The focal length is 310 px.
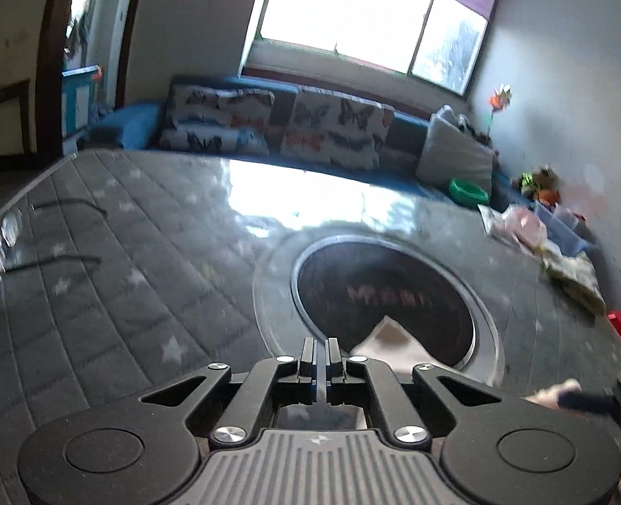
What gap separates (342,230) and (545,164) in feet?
6.900

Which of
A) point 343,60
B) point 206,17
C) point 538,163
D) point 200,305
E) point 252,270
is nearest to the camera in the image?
point 200,305

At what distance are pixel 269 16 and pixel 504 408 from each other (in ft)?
9.485

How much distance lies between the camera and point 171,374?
0.211 m

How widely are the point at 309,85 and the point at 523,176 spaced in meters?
1.671

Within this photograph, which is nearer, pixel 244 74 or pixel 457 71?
pixel 244 74

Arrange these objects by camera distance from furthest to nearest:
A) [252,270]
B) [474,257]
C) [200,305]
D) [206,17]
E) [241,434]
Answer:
[206,17] → [474,257] → [252,270] → [200,305] → [241,434]

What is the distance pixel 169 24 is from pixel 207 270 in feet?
6.487

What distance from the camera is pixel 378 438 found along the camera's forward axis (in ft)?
0.189

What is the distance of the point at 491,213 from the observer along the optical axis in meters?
0.657

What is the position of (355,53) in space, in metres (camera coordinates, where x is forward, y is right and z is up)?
(2.312, 0.382, 1.769)

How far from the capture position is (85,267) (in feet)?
0.895

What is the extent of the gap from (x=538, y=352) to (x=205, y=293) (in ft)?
1.409

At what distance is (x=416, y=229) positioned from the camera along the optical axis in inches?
20.84

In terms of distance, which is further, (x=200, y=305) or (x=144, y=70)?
(x=144, y=70)

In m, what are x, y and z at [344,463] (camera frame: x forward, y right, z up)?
(0.051, 0.007, -0.042)

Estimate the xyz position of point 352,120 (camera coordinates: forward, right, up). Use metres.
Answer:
(1.734, 0.246, 0.798)

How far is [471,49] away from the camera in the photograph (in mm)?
2257

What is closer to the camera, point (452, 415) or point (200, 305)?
point (452, 415)

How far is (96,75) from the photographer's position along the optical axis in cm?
240.4

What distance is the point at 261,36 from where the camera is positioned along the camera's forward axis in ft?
7.034

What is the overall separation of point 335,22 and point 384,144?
1337 mm

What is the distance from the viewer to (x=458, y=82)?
246.7 cm
